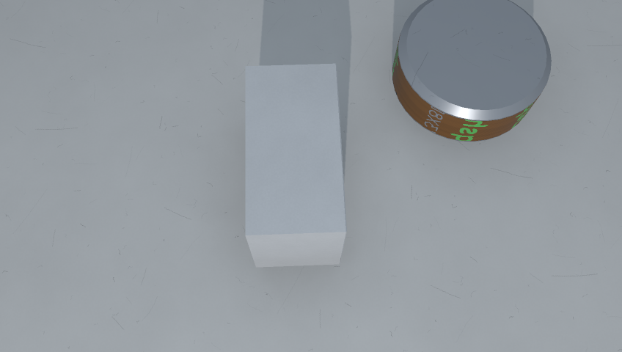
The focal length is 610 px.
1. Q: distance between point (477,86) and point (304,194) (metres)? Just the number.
0.12
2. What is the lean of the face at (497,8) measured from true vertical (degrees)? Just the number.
90
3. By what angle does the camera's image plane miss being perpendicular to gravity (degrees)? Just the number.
22
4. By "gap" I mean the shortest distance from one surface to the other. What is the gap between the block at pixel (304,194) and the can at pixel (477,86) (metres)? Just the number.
0.04
